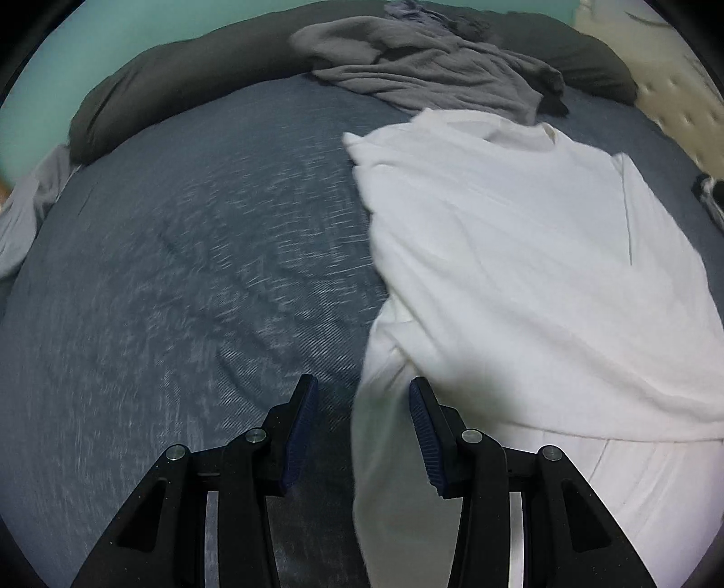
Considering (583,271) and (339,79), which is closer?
(583,271)

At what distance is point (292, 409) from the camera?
0.300 feet

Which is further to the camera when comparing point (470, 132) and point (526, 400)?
point (470, 132)

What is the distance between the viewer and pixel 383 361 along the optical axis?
137 millimetres

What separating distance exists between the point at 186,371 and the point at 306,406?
98 millimetres

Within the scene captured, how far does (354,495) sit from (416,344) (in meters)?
0.08

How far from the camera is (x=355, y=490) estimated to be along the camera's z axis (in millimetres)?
111

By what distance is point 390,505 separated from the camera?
106 millimetres

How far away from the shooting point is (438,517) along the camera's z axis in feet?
0.33

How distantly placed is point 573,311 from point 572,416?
0.222 ft

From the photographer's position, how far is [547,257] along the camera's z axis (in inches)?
6.35

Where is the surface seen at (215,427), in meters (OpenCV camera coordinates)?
(-0.079, 0.064, 0.127)

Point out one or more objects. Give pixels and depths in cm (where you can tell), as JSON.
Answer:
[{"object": "bed", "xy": [181, 253], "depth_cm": 19.2}, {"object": "grey garment", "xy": [435, 68]}]

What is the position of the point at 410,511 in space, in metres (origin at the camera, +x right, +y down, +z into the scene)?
(0.022, 0.094, 0.103)

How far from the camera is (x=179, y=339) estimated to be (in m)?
0.15

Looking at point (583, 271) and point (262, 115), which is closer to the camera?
point (583, 271)

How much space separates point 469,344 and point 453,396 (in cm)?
2.7

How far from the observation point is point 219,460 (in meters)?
0.07
